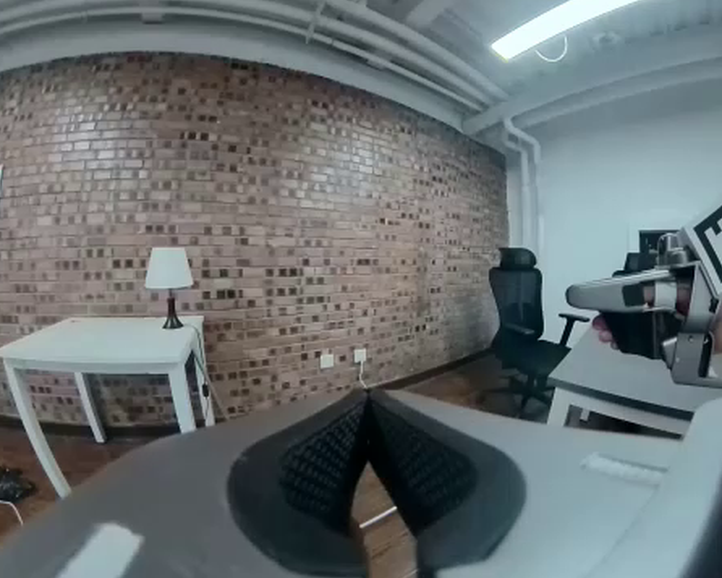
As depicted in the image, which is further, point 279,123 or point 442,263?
point 442,263

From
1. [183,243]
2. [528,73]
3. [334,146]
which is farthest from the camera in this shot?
[528,73]

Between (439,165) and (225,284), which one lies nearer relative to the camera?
(225,284)

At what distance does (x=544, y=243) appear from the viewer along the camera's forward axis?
214.7 cm

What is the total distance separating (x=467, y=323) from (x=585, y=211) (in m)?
1.642

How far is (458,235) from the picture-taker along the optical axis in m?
2.150

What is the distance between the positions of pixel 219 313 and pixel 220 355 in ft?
0.824

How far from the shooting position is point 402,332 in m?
1.924

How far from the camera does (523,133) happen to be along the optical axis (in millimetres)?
1792

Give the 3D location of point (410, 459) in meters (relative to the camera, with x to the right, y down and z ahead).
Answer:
(0.017, 0.062, 0.079)

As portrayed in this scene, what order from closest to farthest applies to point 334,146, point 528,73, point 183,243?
point 183,243 → point 334,146 → point 528,73

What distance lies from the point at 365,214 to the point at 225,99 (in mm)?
1175

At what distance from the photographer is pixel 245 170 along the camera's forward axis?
124.3 cm

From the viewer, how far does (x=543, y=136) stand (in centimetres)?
196.7

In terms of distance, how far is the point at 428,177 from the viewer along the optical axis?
1.901 m

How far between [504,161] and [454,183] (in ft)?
3.751

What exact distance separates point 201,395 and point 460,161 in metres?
2.782

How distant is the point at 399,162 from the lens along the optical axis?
5.730 ft

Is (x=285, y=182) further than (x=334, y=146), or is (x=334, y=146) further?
(x=334, y=146)

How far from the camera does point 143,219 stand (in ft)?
3.327

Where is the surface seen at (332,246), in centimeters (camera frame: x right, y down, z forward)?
(-18.6, -27.4, 156.6)

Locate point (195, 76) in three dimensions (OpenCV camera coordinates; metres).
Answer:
(-1.015, -1.253, 0.985)

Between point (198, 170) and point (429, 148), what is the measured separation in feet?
5.904
